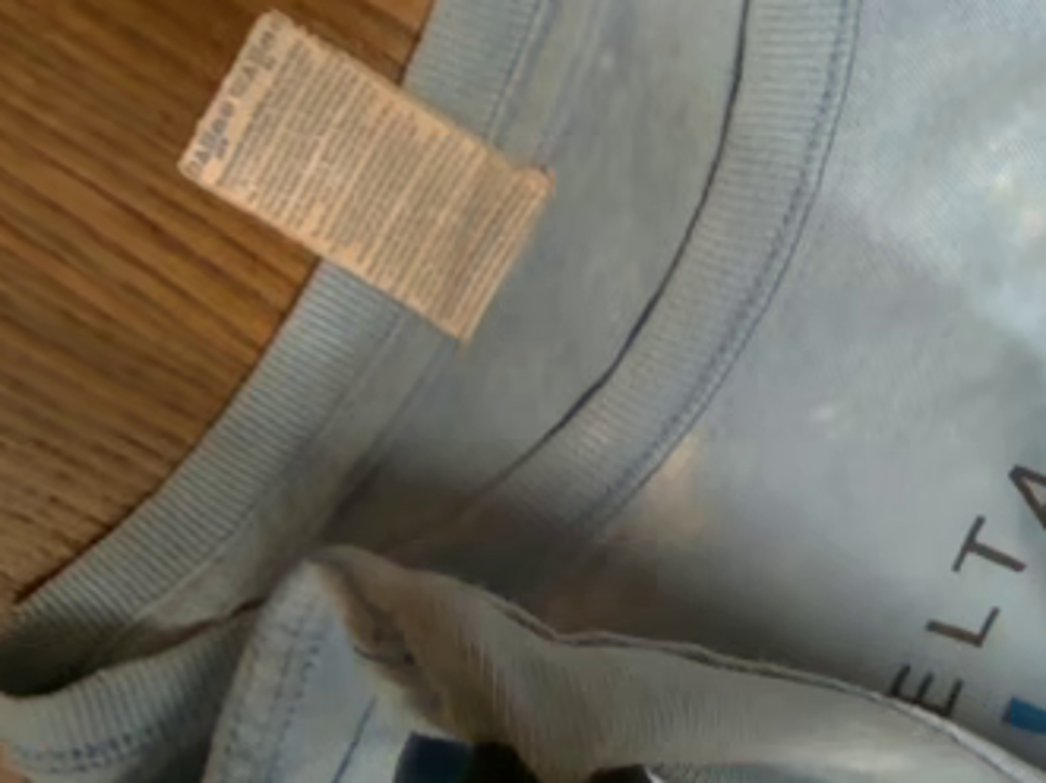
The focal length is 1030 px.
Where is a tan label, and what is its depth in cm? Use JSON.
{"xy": [320, 146], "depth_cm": 14.9}
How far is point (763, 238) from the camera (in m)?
0.16
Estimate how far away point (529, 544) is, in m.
0.17
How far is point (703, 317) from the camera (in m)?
0.17
